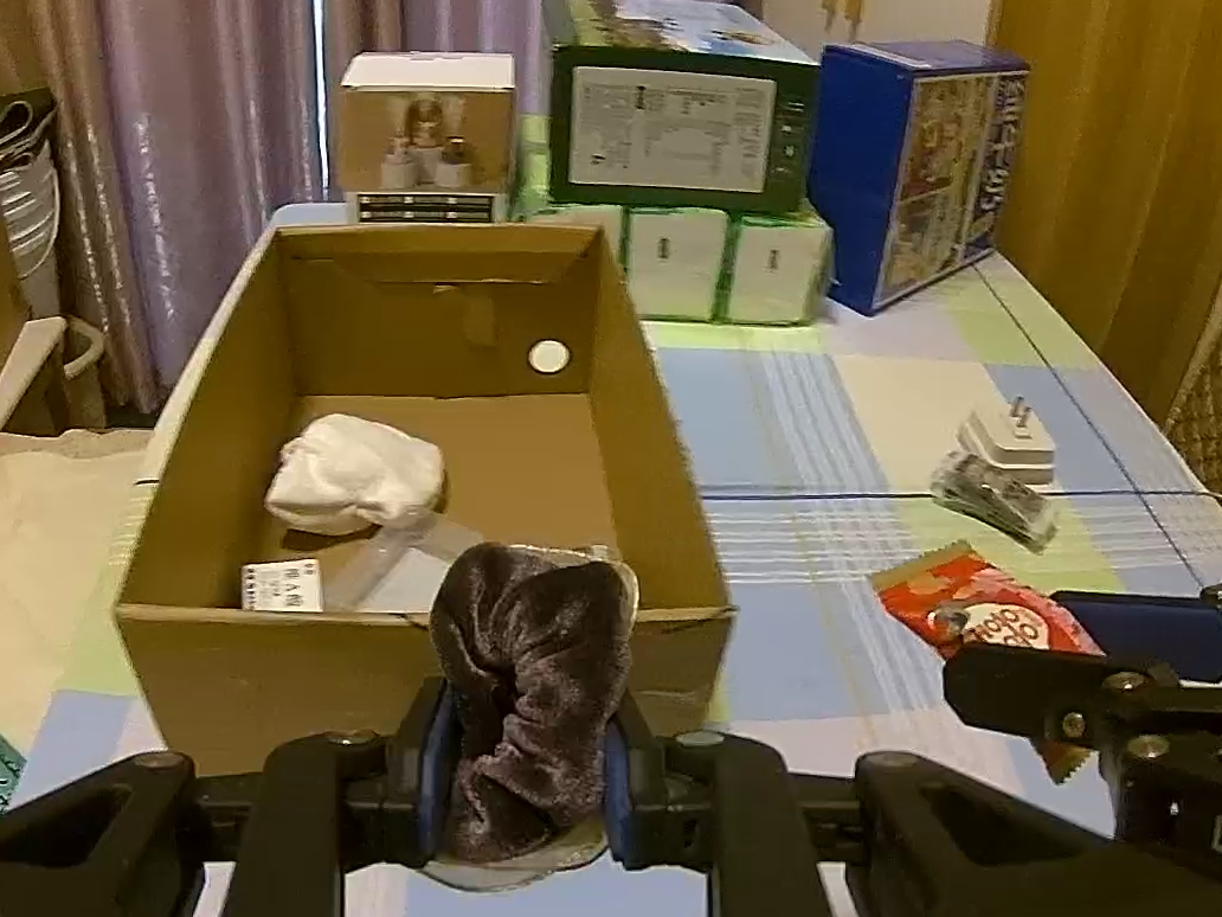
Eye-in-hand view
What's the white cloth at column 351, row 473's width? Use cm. 9.0 cm
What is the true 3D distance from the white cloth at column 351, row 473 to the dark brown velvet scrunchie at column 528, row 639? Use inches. 14.2 in
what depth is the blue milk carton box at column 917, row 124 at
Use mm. 639 mm
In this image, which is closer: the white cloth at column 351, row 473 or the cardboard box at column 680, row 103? the white cloth
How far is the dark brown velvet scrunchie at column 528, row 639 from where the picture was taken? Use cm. 14.2 cm
